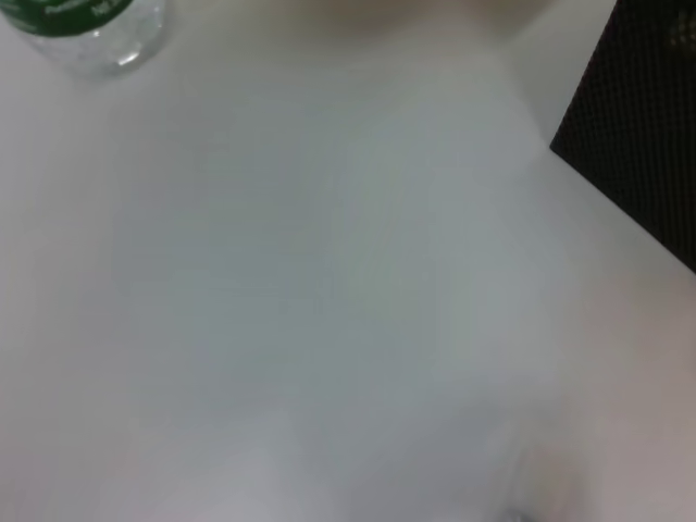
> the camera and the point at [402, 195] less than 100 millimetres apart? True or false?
false
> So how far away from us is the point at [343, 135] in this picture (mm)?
248 millimetres
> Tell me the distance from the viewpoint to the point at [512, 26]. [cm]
25.5 centimetres
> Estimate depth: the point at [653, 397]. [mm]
213 millimetres
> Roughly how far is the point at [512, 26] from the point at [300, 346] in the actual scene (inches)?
5.8 inches
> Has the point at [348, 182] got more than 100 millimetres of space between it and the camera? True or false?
true
